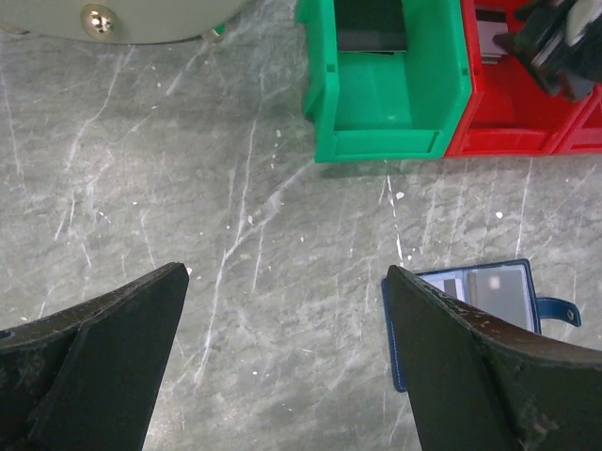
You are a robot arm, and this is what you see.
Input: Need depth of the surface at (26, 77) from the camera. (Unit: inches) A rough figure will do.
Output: 12 in
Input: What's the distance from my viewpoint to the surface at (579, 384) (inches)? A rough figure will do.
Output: 2 in
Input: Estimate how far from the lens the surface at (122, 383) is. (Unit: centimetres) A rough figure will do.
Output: 10 cm
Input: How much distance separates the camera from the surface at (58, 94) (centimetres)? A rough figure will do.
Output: 30 cm
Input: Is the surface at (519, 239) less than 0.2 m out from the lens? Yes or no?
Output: no
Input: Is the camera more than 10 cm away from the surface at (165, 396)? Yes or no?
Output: yes
